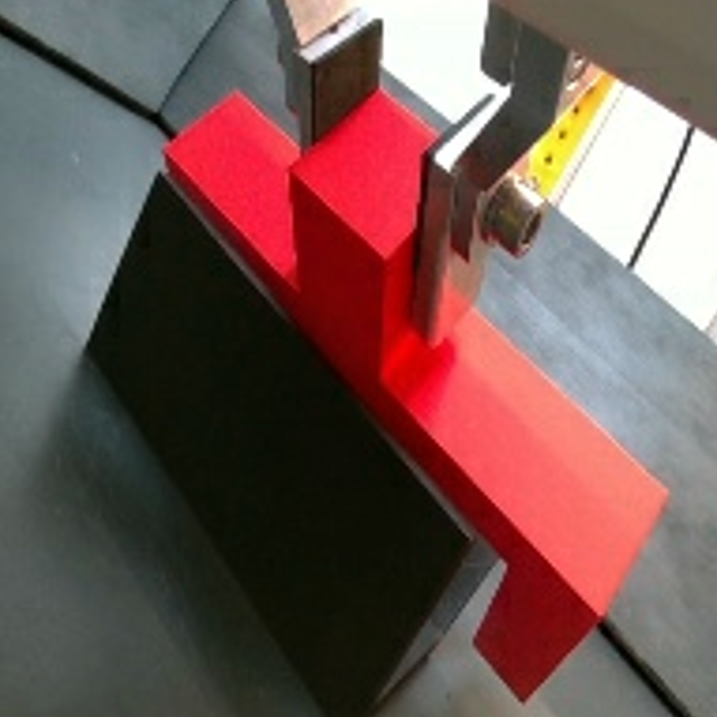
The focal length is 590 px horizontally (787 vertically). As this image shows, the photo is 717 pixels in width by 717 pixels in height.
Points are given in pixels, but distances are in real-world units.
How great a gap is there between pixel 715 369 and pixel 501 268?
15.2cm

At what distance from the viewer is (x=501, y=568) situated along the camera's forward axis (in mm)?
287

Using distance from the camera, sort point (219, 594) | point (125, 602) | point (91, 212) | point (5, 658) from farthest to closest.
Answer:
point (91, 212)
point (219, 594)
point (125, 602)
point (5, 658)

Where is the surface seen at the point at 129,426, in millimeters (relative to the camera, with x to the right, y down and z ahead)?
(-66, 15, 169)

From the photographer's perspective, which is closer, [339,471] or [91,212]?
[339,471]

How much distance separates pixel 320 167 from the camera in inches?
5.22

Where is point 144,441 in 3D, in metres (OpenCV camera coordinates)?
(-0.062, 0.018, 0.169)

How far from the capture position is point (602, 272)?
43.5 centimetres

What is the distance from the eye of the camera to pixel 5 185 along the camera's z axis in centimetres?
22.6

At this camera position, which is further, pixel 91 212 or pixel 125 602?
pixel 91 212

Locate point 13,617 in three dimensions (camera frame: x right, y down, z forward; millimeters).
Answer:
(-62, 35, 103)

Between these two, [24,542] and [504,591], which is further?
[504,591]

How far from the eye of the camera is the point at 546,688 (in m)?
0.227

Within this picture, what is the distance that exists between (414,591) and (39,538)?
0.080 m

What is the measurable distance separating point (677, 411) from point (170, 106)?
0.435m

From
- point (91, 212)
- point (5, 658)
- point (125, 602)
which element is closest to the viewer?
point (5, 658)

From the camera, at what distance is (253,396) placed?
0.504 feet

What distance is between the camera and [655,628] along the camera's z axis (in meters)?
0.320

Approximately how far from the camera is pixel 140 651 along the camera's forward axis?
11.6 cm

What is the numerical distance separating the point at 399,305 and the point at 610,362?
0.311 m

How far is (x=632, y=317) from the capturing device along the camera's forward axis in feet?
1.374

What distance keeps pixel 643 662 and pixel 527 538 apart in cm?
23.6

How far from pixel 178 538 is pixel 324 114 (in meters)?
0.087
